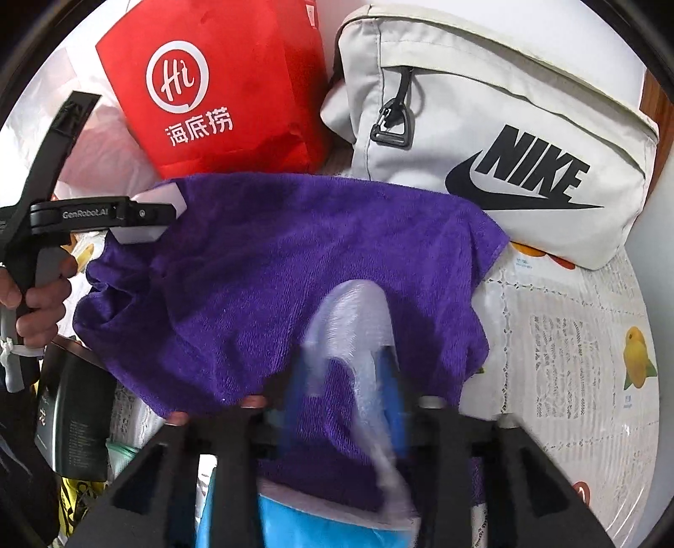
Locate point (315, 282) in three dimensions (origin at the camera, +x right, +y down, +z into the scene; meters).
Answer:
(-0.020, -0.003, 0.186)

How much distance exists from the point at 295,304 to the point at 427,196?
126 mm

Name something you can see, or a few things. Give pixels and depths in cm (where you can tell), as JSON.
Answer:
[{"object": "lemon-print lace tablecloth", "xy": [568, 358]}, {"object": "red paper bag", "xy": [227, 92], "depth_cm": 16.9}, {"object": "white Nike bag", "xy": [497, 139], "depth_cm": 13.3}]

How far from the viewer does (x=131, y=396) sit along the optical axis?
150 millimetres

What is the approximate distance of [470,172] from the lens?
156 mm

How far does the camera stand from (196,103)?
0.578 ft

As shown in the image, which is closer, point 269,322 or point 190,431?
point 190,431

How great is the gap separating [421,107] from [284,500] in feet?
0.771

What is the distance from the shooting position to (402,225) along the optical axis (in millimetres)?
193

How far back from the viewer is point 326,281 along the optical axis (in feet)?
0.609

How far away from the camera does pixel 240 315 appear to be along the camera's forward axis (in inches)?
6.95

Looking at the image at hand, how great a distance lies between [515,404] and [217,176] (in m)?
0.324

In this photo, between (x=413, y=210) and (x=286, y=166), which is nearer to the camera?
(x=413, y=210)

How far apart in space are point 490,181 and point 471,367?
12.8cm

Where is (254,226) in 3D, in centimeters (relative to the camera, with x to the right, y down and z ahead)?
(-8.0, -5.5, 22.3)

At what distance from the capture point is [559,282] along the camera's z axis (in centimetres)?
16.9

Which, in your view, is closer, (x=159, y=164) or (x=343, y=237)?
(x=343, y=237)

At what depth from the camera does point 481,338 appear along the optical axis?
0.130 meters
